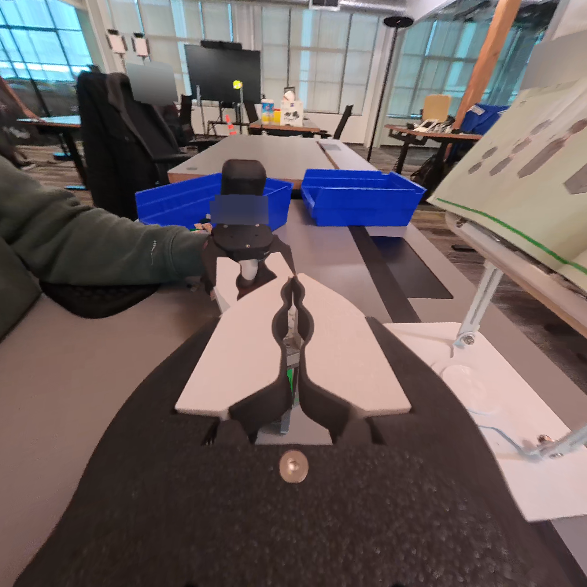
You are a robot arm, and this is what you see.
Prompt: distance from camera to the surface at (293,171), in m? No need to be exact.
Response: approx. 0.90 m

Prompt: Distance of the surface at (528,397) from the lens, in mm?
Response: approx. 288 mm

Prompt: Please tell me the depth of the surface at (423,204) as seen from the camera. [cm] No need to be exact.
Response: approx. 320 cm

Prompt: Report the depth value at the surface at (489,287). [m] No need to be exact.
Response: approx. 0.29 m

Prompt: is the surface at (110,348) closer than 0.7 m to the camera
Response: yes

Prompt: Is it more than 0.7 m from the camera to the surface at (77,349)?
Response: no

